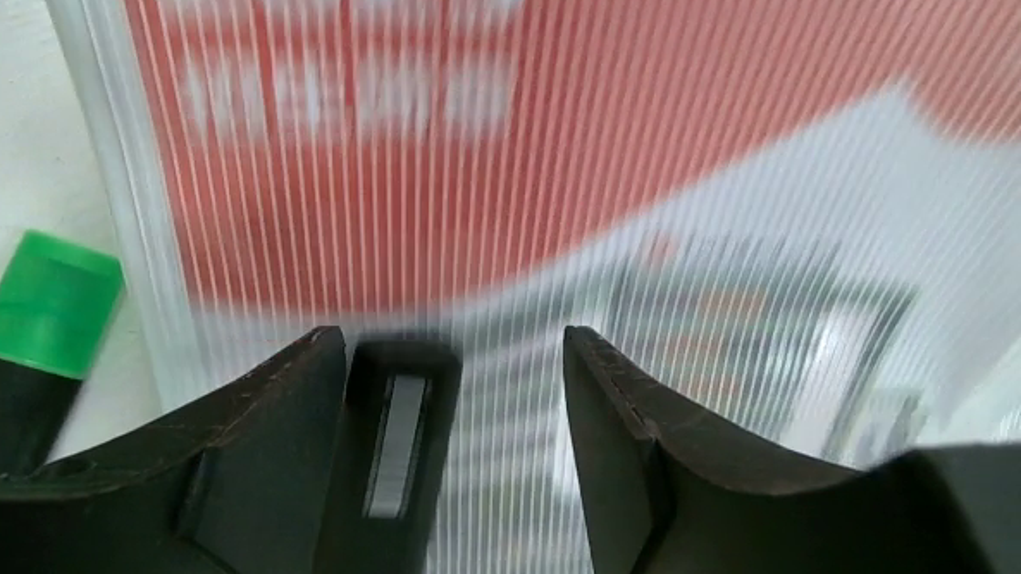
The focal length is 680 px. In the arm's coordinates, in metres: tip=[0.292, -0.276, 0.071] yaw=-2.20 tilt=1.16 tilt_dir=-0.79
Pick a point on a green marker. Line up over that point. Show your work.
Green marker: pixel (16, 378)
Going straight down, the gripper lands at: (447, 340)
Error right in the image ≈ -0.094 m
Error up in the image ≈ -0.007 m
Image right, in the arm's axes = (cos(yaw), sin(yaw)) = (cos(-2.20), sin(-2.20)) = (-0.589, -0.808)
Image up, in the arm's axes = (-sin(yaw), cos(yaw)) = (0.808, -0.589)
Move = error right × image right + error up × image up = -0.094 × (-0.589, -0.808) + (-0.007) × (0.808, -0.589) = (0.050, 0.080) m
Target = tip + move = (0.292, -0.276) + (0.050, 0.080) = (0.342, -0.196) m
Distance to move = √(0.050² + 0.080²) = 0.094 m
Lined up before the move (within 0.02 m)? 0.094 ≥ 0.02, so no
